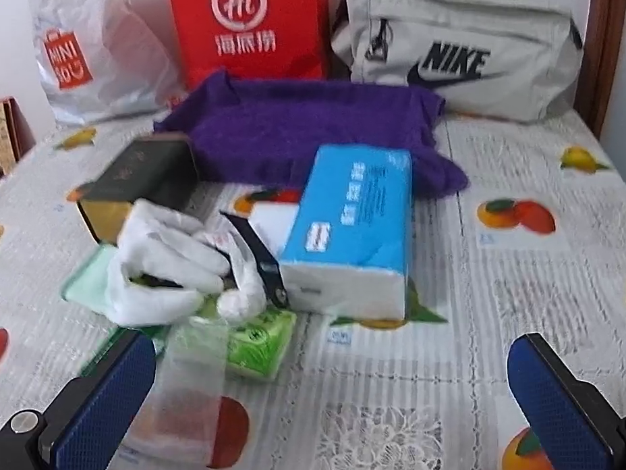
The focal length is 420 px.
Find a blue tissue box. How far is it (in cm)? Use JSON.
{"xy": [344, 260], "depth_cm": 28.2}
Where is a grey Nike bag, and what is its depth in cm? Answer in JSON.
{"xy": [498, 59], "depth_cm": 51.1}
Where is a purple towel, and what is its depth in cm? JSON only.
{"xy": [258, 132], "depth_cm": 53.7}
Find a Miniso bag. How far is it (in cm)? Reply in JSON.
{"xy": [104, 65], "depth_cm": 53.1}
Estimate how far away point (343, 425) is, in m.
0.243
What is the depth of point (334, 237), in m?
0.297
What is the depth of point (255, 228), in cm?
35.2
